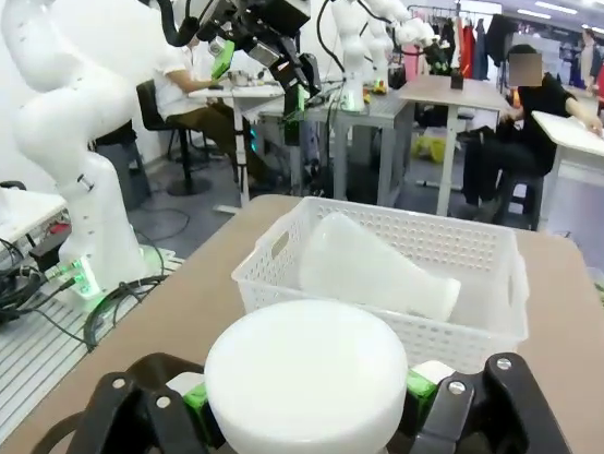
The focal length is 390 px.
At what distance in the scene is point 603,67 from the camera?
423.2cm

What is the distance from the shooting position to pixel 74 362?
54.0 centimetres

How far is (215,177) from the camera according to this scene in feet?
11.08

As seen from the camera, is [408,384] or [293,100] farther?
[293,100]

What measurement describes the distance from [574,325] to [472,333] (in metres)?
0.21

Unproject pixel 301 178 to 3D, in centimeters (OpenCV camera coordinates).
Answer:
(-0.3, -29.6, 239.7)

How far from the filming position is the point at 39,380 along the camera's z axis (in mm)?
496

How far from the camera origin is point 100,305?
64.0 centimetres

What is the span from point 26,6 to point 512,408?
813 mm

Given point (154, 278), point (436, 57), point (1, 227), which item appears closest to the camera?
point (154, 278)

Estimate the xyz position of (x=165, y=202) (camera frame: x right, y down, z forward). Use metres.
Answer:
(-1.071, -0.197, 2.966)

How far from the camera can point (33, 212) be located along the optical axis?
0.91 m

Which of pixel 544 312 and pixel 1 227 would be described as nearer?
pixel 544 312

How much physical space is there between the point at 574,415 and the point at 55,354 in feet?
2.41

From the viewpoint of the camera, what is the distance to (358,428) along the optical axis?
0.270 ft

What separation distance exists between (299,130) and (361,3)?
2.795 feet

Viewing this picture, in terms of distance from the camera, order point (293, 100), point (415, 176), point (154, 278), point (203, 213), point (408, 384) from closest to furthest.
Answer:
point (408, 384), point (293, 100), point (154, 278), point (203, 213), point (415, 176)

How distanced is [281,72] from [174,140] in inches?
142.04

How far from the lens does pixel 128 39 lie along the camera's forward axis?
265.0cm

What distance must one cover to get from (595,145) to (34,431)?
1.76 meters

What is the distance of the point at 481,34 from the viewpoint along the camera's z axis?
11.021 feet

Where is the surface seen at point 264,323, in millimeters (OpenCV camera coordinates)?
(-11, 28, 114)

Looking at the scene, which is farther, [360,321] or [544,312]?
[544,312]
